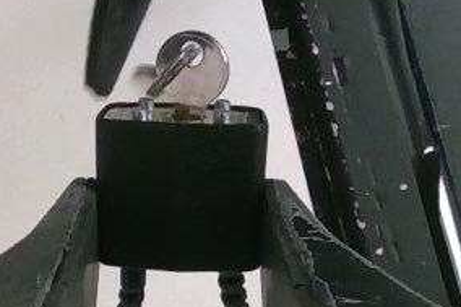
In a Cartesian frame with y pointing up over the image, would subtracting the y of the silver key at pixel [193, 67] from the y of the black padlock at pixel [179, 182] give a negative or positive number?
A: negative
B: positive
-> A
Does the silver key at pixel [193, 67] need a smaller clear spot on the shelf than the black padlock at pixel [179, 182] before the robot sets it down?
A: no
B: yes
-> B
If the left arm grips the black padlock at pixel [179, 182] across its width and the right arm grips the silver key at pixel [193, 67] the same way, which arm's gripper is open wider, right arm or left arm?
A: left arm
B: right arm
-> A
